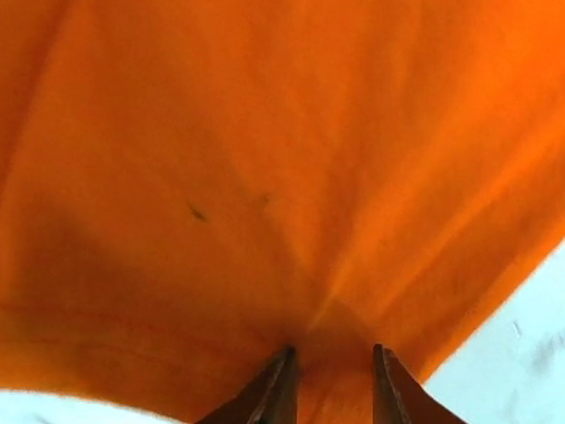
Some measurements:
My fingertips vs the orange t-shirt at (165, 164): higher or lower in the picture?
lower
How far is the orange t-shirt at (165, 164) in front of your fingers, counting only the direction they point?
10 mm
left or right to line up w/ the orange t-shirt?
left
